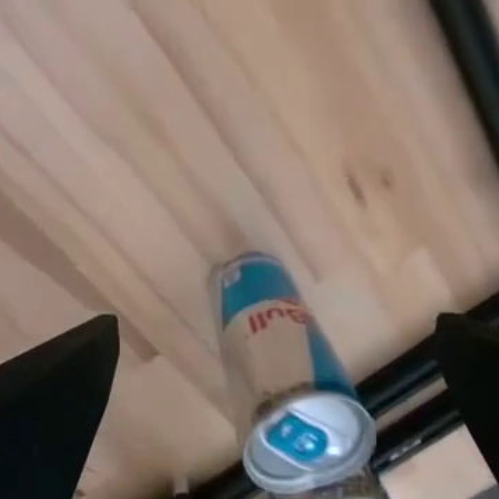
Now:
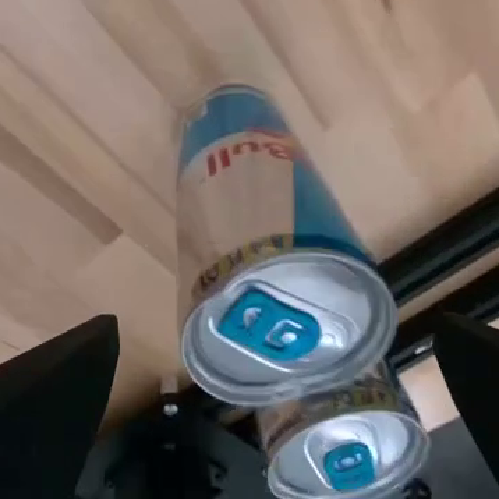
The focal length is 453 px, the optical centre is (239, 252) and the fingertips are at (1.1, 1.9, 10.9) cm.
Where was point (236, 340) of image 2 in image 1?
[276, 447]
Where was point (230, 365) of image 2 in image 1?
[270, 464]
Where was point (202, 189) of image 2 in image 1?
[248, 344]
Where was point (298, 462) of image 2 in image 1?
out of view
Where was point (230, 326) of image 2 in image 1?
[274, 438]
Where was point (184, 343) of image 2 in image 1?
[245, 448]
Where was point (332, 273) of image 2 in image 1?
[337, 406]
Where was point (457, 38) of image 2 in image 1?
[411, 225]
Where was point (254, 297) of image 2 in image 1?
[289, 419]
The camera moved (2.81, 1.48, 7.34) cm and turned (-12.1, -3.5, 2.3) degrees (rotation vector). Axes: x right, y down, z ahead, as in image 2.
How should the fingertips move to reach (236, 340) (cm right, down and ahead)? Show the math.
Match in image 1: (276, 447)
Lens distortion: small
Without the rotation = (276, 447) rotated by (12.1, 3.5, -2.3) degrees = (306, 341)
Disparity in x = 306 − 236 = 70 px
Pixels from centre = 306 − 239 = 67 px
Depth = (focal length × move right − pixels from centre × move ahead) ÷ disparity = (453 × 2.81 − 67 × 7.34) ÷ 70 = (1272.93 − 491.78) ÷ 70 = 781.15 ÷ 70 = 11.2 cm
Right of the camera = (x − centre x) × depth ÷ focal length = (236 − 239) × 11.2 ÷ 453 = -0.1 cm
Down from the camera = (y − centre y) × depth ÷ focal length = (340 − 252) × 11.2 ÷ 453 = 2.2 cm
From the fingertips = (right, down, depth) − fingertips = (-0.1, 2.2, 11.2) − (1.1, 1.9, 10.9) = (-1.2, 0.3, 0.3) cm
Is that point where the fingertips would close? yes
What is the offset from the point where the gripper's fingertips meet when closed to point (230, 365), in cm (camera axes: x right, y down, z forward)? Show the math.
Match in image 1: (270, 464)
Lens distortion: small
Without the rotation = (270, 464) rotated by (12.1, 3.5, -2.3) degrees = (301, 356)
Disparity in x = 301 − 230 = 71 px
Pixels from centre = 301 − 239 = 62 px
Depth = (focal length × move right − pixels from centre × move ahead) ÷ disparity = (453 × 2.81 − 62 × 7.34) ÷ 71 = (1272.93 − 455.08) ÷ 71 = 817.85 ÷ 71 = 11.5 cm
Right of the camera = (x − centre x) × depth ÷ focal length = (230 − 239) × 11.5 ÷ 453 = -0.2 cm
Down from the camera = (y − centre y) × depth ÷ focal length = (365 − 252) × 11.5 ÷ 453 = 2.9 cm
From the fingertips = (right, down, depth) − fingertips = (-0.2, 2.9, 11.5) − (1.1, 1.9, 10.9) = (-1.3, 1.0, 0.6) cm
Is that point where the fingertips would close? maybe
